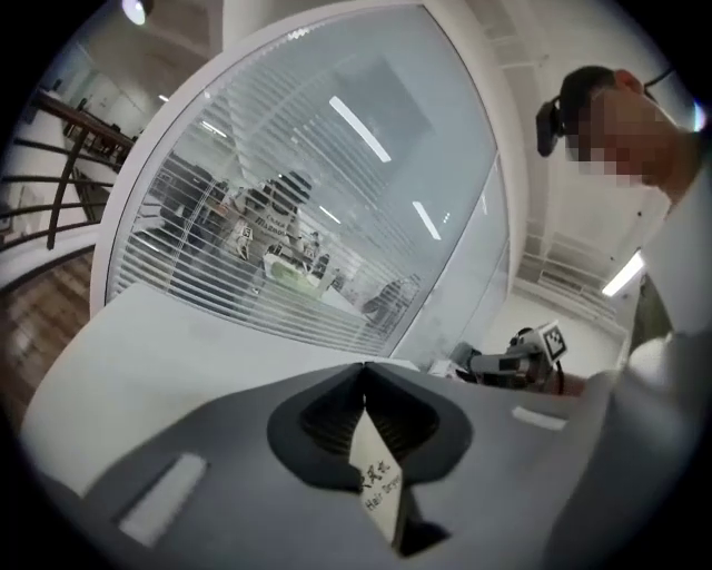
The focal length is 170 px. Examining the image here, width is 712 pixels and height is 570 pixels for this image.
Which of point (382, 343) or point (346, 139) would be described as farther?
point (382, 343)

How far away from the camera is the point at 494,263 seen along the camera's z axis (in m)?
1.34

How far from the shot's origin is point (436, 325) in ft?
3.25

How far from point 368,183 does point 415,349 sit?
896 mm

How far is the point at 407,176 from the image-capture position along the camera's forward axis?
21.55 inches

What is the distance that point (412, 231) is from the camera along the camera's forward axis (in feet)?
2.14

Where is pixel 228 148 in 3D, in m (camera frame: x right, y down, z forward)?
(-0.289, -0.304, 0.259)

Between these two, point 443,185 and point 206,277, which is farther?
point 443,185

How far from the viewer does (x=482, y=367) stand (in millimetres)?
221

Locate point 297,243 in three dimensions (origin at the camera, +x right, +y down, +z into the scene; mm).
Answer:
(-163, -110, 434)

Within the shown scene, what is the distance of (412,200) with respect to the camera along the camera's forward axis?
59.9cm

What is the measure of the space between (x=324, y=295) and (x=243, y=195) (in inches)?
14.18

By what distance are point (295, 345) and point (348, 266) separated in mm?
298

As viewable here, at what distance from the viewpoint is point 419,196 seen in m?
0.61

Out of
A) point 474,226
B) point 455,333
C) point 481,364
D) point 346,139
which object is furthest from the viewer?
point 455,333

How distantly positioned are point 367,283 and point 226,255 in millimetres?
454

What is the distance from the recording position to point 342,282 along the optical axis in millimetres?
556

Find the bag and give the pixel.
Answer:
(377,489)
